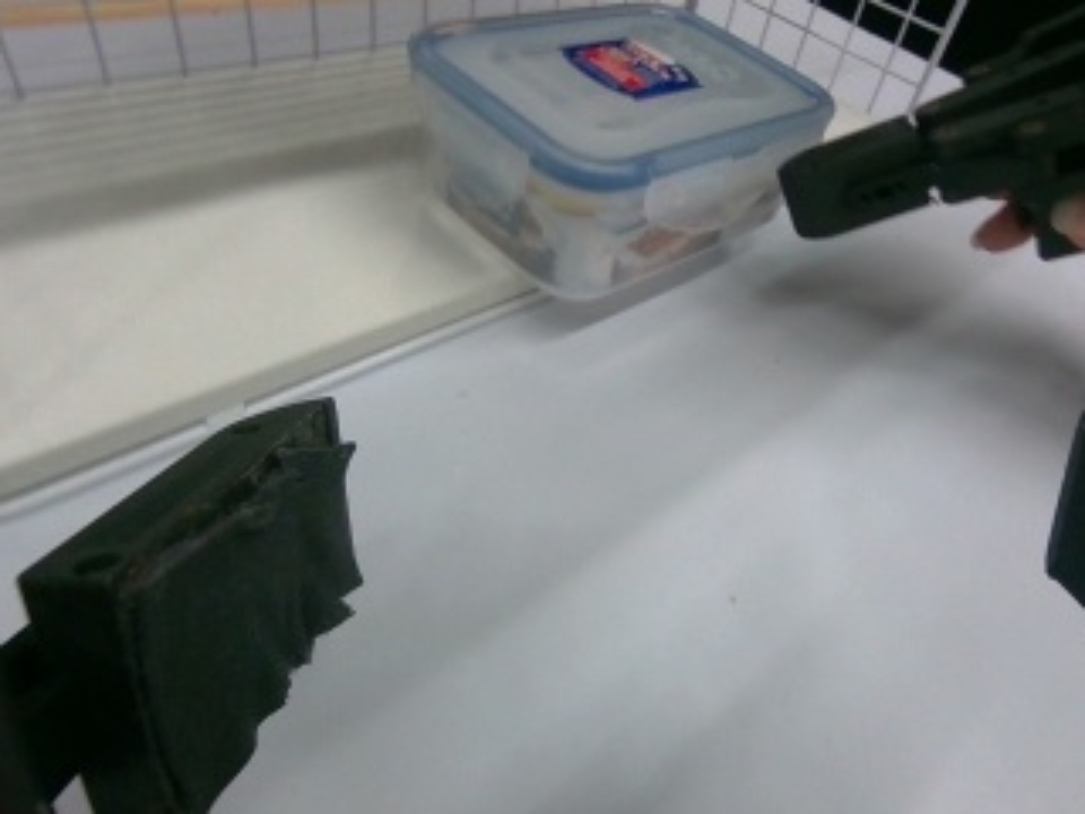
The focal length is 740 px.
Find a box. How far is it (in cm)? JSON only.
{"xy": [618, 123], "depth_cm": 20.6}
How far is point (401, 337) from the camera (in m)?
0.214
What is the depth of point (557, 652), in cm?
16.5
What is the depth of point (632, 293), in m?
0.262
